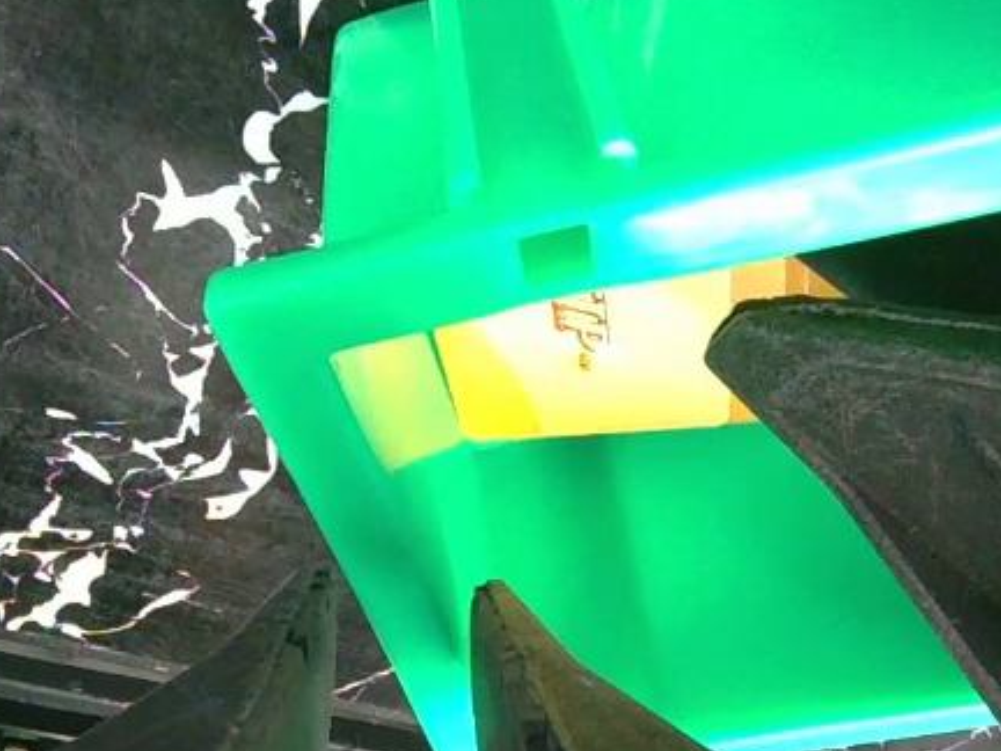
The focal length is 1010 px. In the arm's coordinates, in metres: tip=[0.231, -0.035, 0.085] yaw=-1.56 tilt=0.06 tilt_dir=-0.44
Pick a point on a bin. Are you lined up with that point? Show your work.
Bin: at (775, 84)
Going straight down, the gripper lands at: (397, 594)
Offset right in the picture ≈ 0.041 m
Offset up in the picture ≈ 0.073 m
Picture right, in the arm's axes = (cos(yaw), sin(yaw)) = (cos(-1.56), sin(-1.56)) = (0.011, -1.000)
Picture up, in the arm's axes = (-sin(yaw), cos(yaw)) = (1.000, 0.011)
Move = offset right × picture right + offset up × picture up = 0.041 × (0.011, -1.000) + 0.073 × (1.000, 0.011) = (0.073, -0.040) m
Goal = tip + move = (0.231, -0.035) + (0.073, -0.040) = (0.304, -0.075) m
Distance to move = √(0.073² + (-0.040)²) = 0.083 m
Lined up (within 0.02 m)? 0.083 ≥ 0.02, so no
